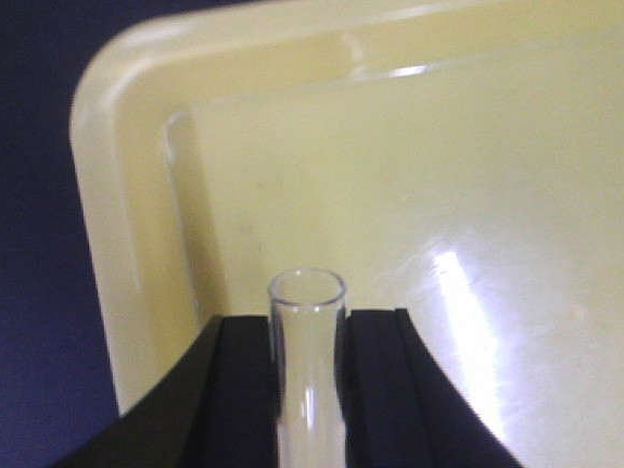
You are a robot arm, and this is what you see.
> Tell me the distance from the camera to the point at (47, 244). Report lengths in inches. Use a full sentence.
The camera sees the point at (47, 244) at a depth of 8.1 inches.
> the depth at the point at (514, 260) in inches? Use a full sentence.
The z-distance from the camera to the point at (514, 260) is 8.6 inches.
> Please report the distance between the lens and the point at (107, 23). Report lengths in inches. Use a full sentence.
Looking through the camera, the point at (107, 23) is about 8.4 inches away.
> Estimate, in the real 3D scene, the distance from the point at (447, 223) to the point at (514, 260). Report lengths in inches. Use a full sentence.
The straight-line distance between the point at (447, 223) and the point at (514, 260) is 1.2 inches.
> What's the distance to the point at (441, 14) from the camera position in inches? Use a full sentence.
The camera is separated from the point at (441, 14) by 7.5 inches.
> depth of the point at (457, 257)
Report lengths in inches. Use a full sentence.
The distance from the camera to the point at (457, 257) is 8.5 inches.
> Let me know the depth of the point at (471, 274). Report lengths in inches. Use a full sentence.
Along the camera's viewing axis, the point at (471, 274) is 8.5 inches out.
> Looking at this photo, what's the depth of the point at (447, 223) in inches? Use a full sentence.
The photo places the point at (447, 223) at a depth of 8.5 inches.
